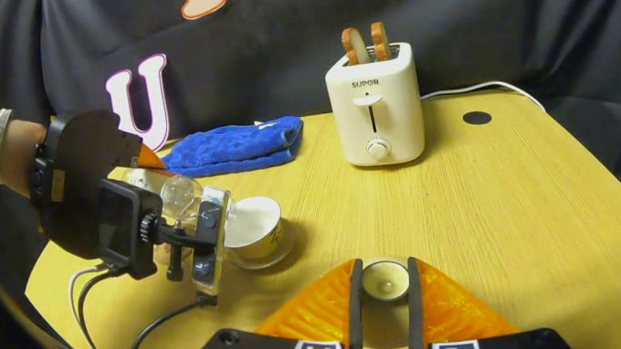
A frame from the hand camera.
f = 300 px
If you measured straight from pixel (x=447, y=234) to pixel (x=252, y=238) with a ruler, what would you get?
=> Approx. 210 mm
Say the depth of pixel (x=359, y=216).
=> Approx. 361 mm
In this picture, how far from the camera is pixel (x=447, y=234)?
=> Approx. 283 mm
